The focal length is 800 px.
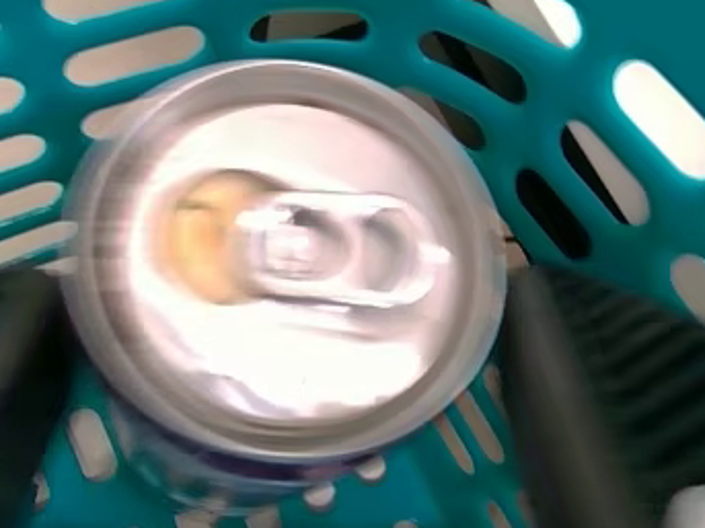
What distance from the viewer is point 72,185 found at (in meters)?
0.17

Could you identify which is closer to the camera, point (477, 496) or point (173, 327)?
point (173, 327)

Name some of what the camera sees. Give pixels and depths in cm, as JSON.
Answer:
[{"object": "can", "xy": [282, 370], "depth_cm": 10.0}]

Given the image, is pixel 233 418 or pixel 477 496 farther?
pixel 477 496

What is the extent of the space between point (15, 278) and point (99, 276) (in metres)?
0.02

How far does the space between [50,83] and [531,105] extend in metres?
0.09

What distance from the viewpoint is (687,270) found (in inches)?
5.24

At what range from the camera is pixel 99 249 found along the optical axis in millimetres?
102

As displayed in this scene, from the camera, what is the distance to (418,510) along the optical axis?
24.7 cm

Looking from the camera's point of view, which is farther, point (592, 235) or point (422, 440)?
point (422, 440)

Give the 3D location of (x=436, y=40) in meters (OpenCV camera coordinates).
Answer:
(0.017, -0.044, 0.157)

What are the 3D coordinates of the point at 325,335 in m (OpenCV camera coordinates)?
(-0.003, 0.009, 0.102)

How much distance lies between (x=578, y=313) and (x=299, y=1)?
0.08 metres

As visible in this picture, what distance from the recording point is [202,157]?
0.11 m

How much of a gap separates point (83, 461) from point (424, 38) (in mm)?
158

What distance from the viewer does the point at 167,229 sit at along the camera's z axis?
0.338 ft

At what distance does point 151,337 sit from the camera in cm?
9.9

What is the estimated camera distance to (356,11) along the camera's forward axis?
148mm
